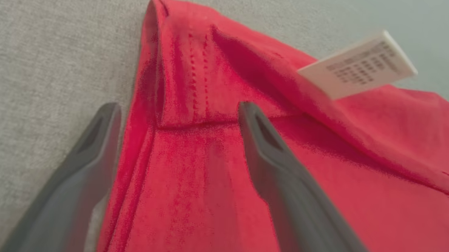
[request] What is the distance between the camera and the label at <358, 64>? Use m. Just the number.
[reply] 0.104
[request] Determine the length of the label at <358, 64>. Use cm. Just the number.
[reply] 3.4
